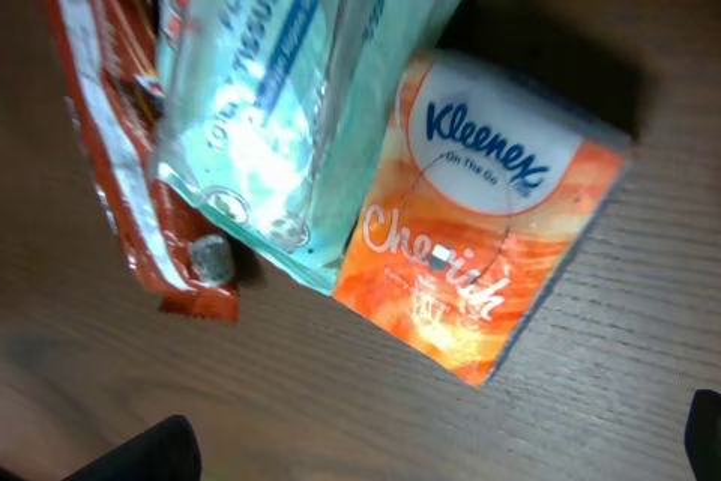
> How long is the orange box in actual size (centimeters)? Roughly is fine. Reply in plain English.
In real life, the orange box is about 7 cm long.
> What distance separates the teal pack at 287,72 from the orange box at 497,173 (centimeters)? Roughly is fine. Reply in plain English.
The orange box at 497,173 lies at a distance from the teal pack at 287,72 of about 5 cm.
> What gripper opening do I need for the orange box (centimeters)? Roughly is fine. Reply in plain English.
The width across the orange box works out to 5 cm.
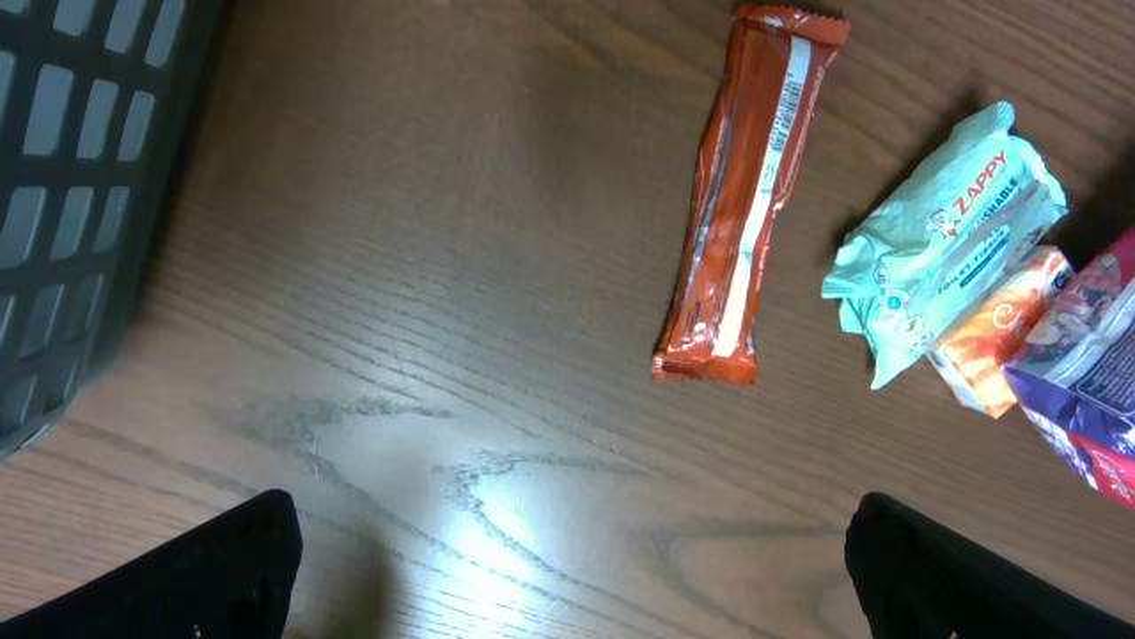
> What distance separates the teal pack at 928,254 from the glossy red snack packet at 786,41 (centimeters)? Roughly is fine. Reply in plain English.
The glossy red snack packet at 786,41 lies at a distance from the teal pack at 928,254 of about 11 cm.
> What gripper opening do I need for the teal pack (centimeters)? Roughly is fine. Reply in plain English.
The width across the teal pack works out to 7 cm.
